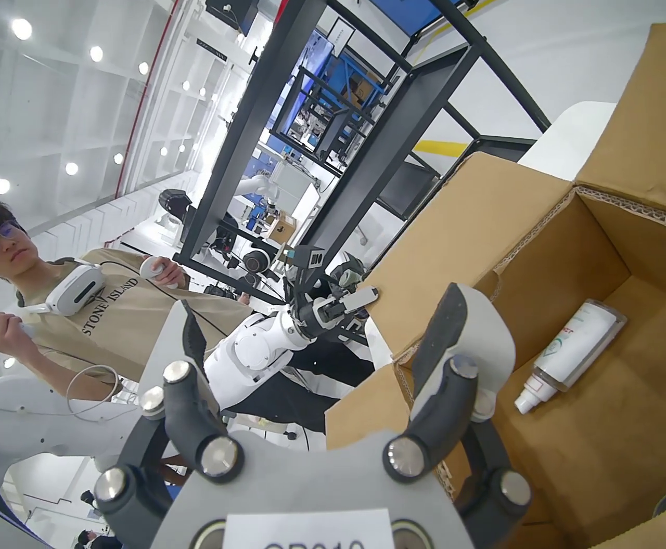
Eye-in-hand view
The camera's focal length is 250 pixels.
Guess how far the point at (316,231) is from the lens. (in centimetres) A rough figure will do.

88 centimetres

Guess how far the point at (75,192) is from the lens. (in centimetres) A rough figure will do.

368 centimetres

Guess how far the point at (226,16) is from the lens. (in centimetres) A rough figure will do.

272 centimetres

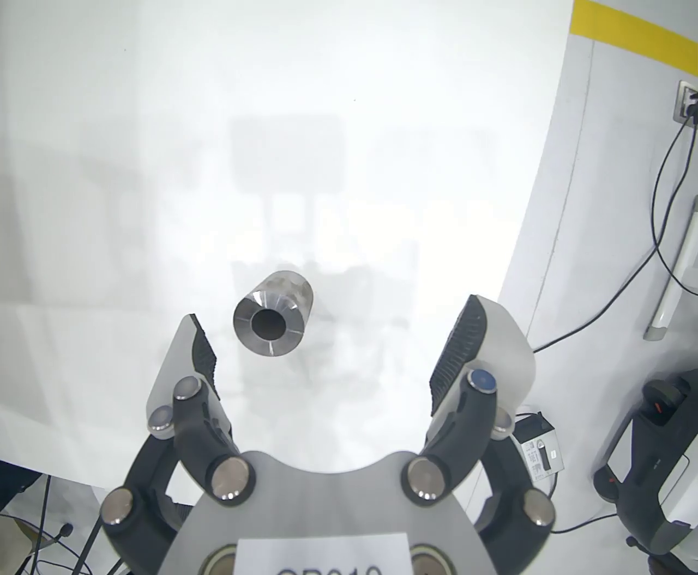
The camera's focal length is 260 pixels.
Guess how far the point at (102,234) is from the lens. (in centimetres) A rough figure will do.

17 centimetres

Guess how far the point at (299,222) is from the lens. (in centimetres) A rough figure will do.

17 centimetres

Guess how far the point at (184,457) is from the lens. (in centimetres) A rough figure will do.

6 centimetres

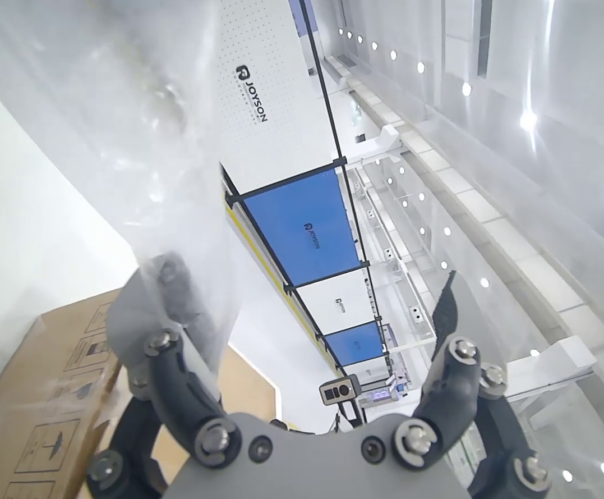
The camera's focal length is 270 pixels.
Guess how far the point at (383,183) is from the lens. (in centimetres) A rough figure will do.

685 centimetres

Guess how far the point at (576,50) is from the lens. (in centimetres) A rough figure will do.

283 centimetres

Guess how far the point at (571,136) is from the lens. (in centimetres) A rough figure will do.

326 centimetres

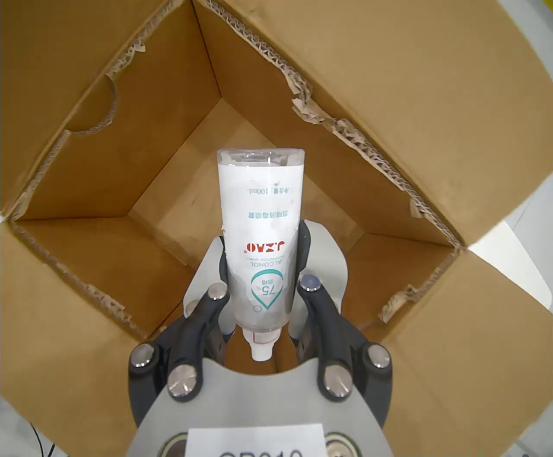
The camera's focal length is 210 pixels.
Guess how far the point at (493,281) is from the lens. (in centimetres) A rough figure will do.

16 centimetres

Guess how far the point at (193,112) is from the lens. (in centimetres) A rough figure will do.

26 centimetres

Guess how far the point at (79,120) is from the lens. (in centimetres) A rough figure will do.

15 centimetres

